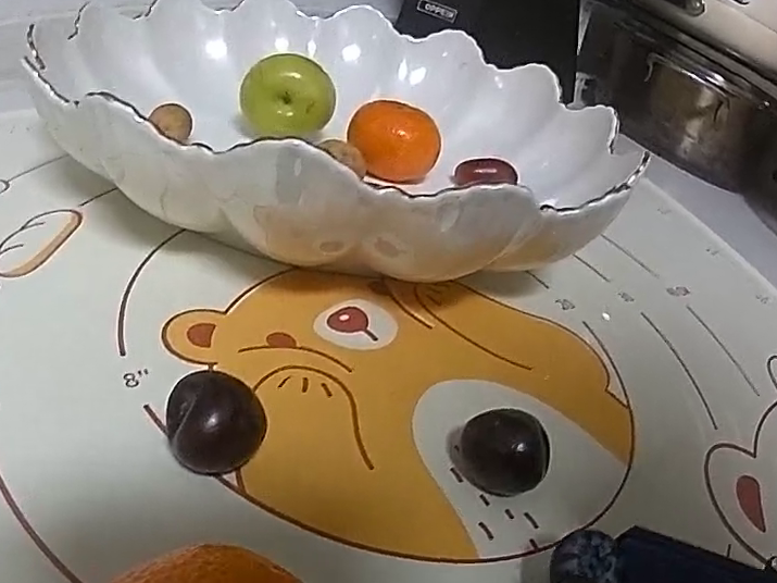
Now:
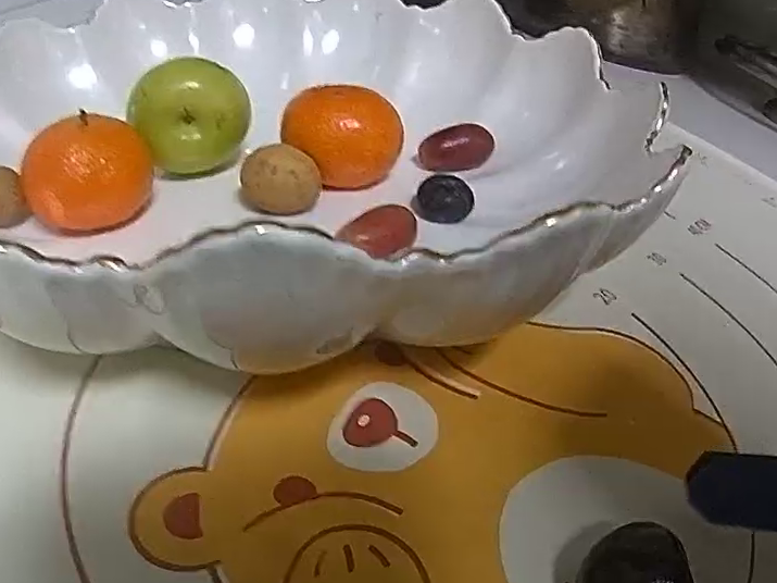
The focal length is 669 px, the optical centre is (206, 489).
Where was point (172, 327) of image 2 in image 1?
[232, 207]
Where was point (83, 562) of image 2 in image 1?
[124, 342]
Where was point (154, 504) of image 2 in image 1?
[183, 323]
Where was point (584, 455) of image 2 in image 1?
[500, 383]
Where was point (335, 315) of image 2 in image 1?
[333, 219]
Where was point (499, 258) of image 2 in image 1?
[443, 202]
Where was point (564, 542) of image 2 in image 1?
[464, 424]
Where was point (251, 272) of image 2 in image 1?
[285, 168]
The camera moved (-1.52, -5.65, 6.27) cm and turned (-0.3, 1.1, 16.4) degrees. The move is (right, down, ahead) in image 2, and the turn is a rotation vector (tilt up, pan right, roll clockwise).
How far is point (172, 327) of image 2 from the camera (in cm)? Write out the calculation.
Match in image 1: (232, 207)
Lens distortion: too large to triangulate
Estimated depth ≈ 13.2 cm
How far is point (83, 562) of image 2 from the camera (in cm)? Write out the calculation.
Match in image 1: (124, 342)
Lens distortion: small
Without the rotation = (124, 342) rotated by (0.3, -1.1, -16.4) degrees = (72, 369)
Parallax in y = 369 - 562 = -193 px
Pixels from centre = 369 - 489 = -120 px
Depth = (focal length · move down - pixels from centre · move ahead) / parallax = (669 · (-5.65) - (-120) · 6.27) / (-193) = (-3779.85 - (-752.4)) / (-193) = -3027.45 / (-193) = 15.7 cm
